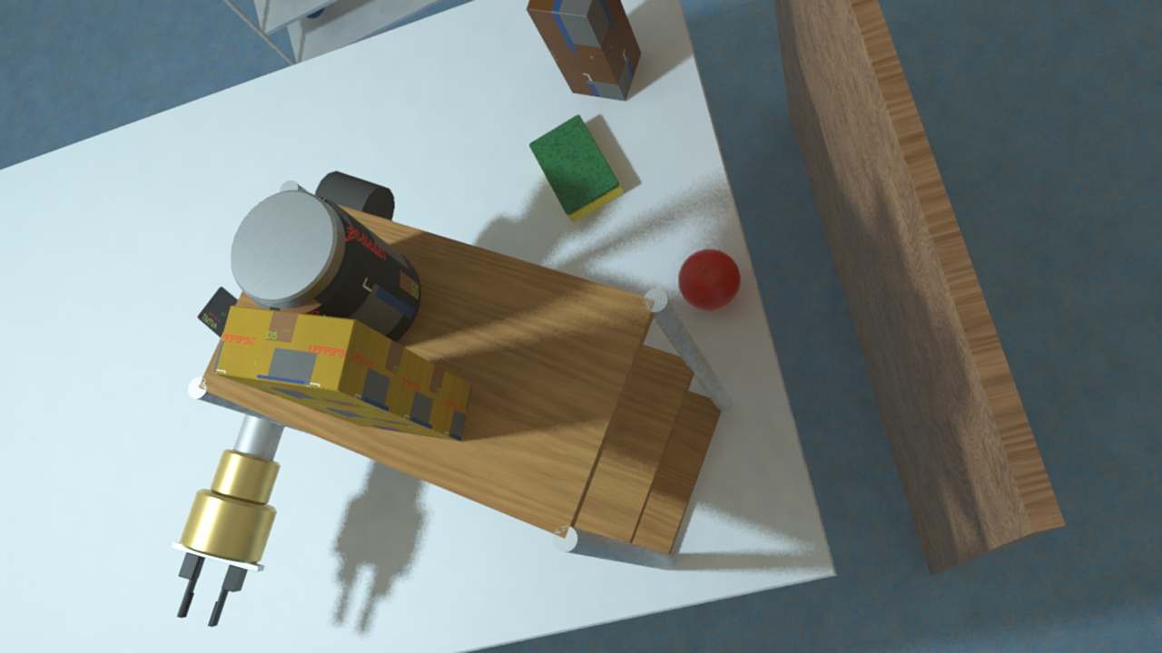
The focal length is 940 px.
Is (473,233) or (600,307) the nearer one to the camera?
(600,307)

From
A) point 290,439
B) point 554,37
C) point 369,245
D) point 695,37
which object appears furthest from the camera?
point 695,37

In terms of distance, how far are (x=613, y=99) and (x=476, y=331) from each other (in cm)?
56.9

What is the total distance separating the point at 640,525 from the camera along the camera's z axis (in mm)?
1031

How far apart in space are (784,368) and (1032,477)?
3.369 ft

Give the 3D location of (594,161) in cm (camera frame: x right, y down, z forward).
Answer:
(1.6, -20.1, 114.9)

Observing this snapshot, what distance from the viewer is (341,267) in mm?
638

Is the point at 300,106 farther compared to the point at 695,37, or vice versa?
the point at 695,37

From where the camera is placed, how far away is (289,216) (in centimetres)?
64.2

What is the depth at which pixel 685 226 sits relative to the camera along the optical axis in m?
1.125

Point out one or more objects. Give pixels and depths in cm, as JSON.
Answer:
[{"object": "jar", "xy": [323, 264], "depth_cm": 62.3}]

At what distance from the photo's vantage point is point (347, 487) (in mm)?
1152

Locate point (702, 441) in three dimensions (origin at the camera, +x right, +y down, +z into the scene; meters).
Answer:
(0.134, 0.127, 1.038)

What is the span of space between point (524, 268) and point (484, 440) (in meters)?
0.136

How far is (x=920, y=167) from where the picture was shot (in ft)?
2.318

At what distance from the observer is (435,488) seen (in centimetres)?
112.0

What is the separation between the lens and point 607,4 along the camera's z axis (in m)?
1.067

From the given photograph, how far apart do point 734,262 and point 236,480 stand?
1.909ft
